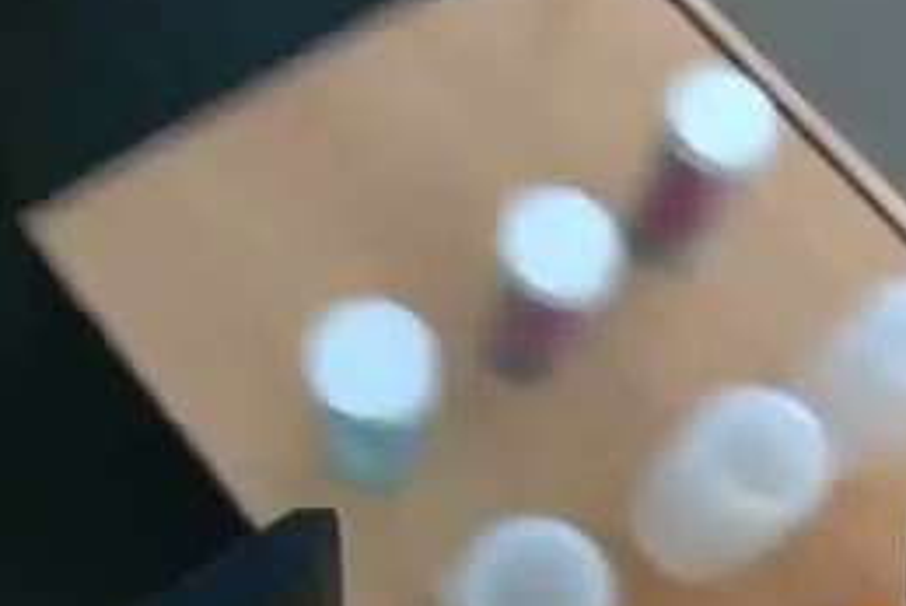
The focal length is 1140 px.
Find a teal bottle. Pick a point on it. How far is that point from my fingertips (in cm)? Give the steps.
Where the fingertips would meet: pixel (661, 573), depth ≈ 10.9 cm
Teal bottle: pixel (372, 383), depth ≈ 22.8 cm
Forward = object depth − fingertip depth = 22.8 − 10.9 = 11.9 cm
Right of the fingertips ≈ -4.6 cm
Down from the fingertips ≈ -1.8 cm
Total distance = √(forward² + right² + down²) = √(11.9² + (-4.6)² + (-1.8)²) = 12.9 cm
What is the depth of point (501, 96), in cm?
32.7
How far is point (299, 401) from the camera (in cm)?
28.6
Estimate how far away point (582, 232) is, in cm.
24.7
